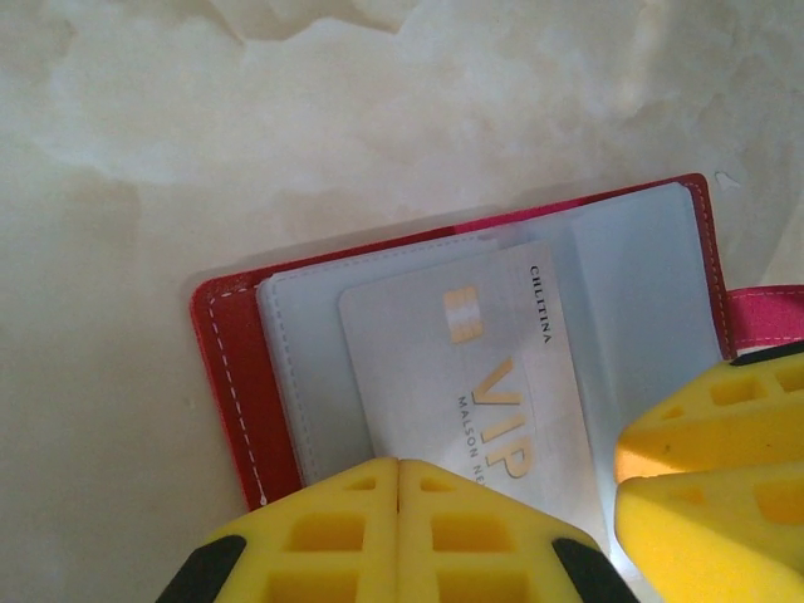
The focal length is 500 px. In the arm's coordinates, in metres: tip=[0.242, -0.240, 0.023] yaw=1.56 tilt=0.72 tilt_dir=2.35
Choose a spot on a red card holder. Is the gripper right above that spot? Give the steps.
Red card holder: at (224, 310)
Going straight down, the gripper lands at: (369, 470)
Offset right in the picture ≈ -0.030 m
Offset up in the picture ≈ 0.033 m
Picture right, in the arm's axes = (cos(yaw), sin(yaw)) = (cos(1.56), sin(1.56)) = (0.011, 1.000)
Picture up, in the arm's axes = (-sin(yaw), cos(yaw)) = (-1.000, 0.011)
Move = offset right × picture right + offset up × picture up = -0.030 × (0.011, 1.000) + 0.033 × (-1.000, 0.011) = (-0.033, -0.030) m
Target = tip + move = (0.242, -0.240) + (-0.033, -0.030) = (0.209, -0.270) m
Distance to move = √((-0.033)² + (-0.030)²) = 0.045 m
Lined up (within 0.02 m)? 0.045 ≥ 0.02, so no
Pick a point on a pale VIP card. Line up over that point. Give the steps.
Pale VIP card: at (459, 346)
Going straight down, the gripper lands at: (369, 470)
Offset right in the picture ≈ 0.015 m
Offset up in the picture ≈ 0.026 m
Picture right, in the arm's axes = (cos(yaw), sin(yaw)) = (cos(1.56), sin(1.56)) = (0.011, 1.000)
Picture up, in the arm's axes = (-sin(yaw), cos(yaw)) = (-1.000, 0.011)
Move = offset right × picture right + offset up × picture up = 0.015 × (0.011, 1.000) + 0.026 × (-1.000, 0.011) = (-0.026, 0.015) m
Target = tip + move = (0.242, -0.240) + (-0.026, 0.015) = (0.216, -0.225) m
Distance to move = √((-0.026)² + 0.015²) = 0.030 m
Lined up already (within 0.02 m)? 0.030 ≥ 0.02, so no
